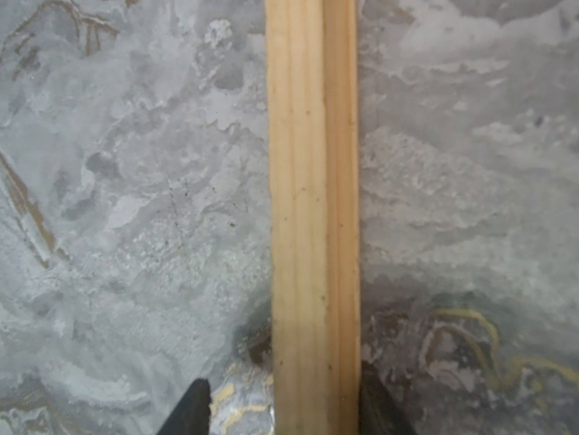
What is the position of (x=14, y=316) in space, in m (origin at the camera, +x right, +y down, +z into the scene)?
(-0.113, 0.038, 0.139)

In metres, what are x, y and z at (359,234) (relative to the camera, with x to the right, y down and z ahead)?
(0.019, 0.004, 0.093)

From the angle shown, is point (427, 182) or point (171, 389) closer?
point (427, 182)

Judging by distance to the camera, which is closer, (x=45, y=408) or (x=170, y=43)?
(x=170, y=43)

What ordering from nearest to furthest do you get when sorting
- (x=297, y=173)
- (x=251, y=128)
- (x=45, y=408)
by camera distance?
(x=297, y=173) → (x=251, y=128) → (x=45, y=408)

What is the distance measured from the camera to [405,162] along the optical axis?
3.55 inches

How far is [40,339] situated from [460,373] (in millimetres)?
151

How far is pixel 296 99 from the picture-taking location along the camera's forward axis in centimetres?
7.6

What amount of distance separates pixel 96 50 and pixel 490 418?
0.159 metres

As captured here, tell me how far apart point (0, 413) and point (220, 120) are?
0.509 ft

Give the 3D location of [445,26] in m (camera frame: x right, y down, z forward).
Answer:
(0.039, -0.045, 0.084)

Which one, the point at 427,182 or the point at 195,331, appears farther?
the point at 195,331

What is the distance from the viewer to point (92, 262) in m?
0.124

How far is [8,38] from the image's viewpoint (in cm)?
12.6

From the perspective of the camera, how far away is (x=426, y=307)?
92 mm

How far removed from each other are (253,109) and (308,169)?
0.114 ft

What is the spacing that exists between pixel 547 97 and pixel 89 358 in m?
0.164

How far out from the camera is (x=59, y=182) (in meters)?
0.125

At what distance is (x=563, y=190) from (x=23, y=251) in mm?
180

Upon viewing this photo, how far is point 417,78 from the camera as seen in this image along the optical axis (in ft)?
0.286

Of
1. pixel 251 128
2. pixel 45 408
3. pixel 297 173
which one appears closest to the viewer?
pixel 297 173

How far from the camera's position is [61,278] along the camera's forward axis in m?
0.129

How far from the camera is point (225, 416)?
0.113m
